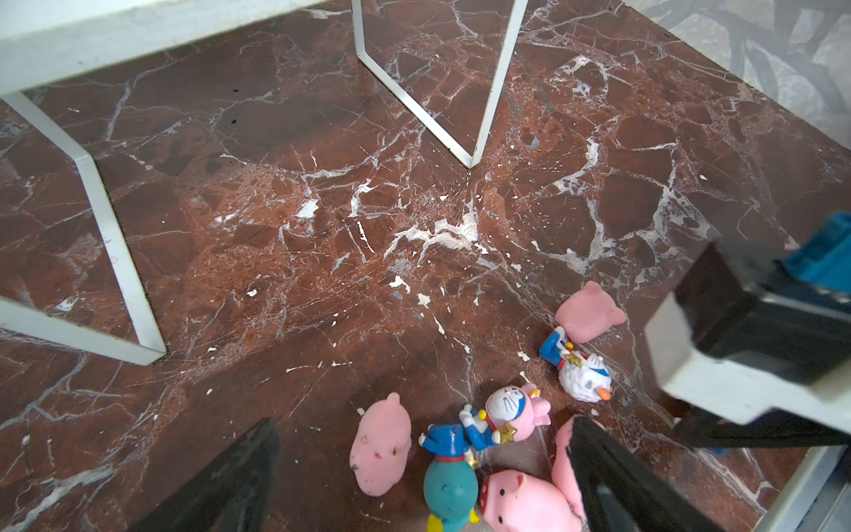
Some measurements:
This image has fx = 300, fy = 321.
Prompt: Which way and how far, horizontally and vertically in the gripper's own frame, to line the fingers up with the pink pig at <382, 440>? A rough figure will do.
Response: 2cm left / 6cm down.

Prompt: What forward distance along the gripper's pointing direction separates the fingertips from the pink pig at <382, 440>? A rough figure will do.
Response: About 4cm.

